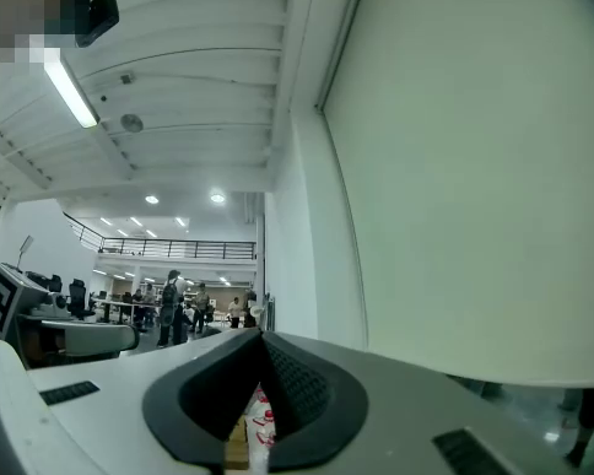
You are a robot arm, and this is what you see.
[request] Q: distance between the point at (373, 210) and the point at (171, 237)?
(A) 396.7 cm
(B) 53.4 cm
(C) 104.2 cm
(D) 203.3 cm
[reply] A
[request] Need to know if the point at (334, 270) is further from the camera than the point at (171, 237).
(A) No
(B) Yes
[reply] A
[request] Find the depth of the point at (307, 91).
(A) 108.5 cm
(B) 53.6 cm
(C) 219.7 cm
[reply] A
